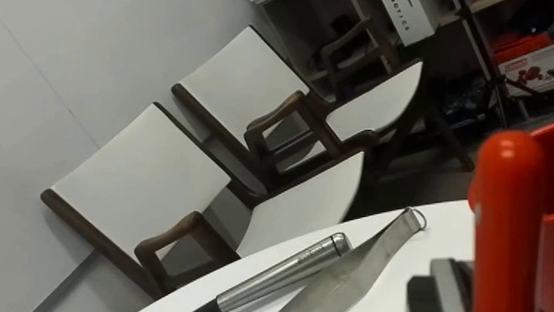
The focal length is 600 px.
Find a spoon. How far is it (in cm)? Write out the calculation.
Location: (506, 272)
Edges: (473, 282), (536, 282)
Size in the image = 536 - 473 = 63 px
Actual size ≈ 1.2 cm
Distance = focal length · actual size / size in the image = 600 · 1.2 / 63 = 11.4 cm
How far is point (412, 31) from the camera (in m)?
2.21
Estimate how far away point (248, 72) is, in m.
2.17
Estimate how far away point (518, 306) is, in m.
0.12
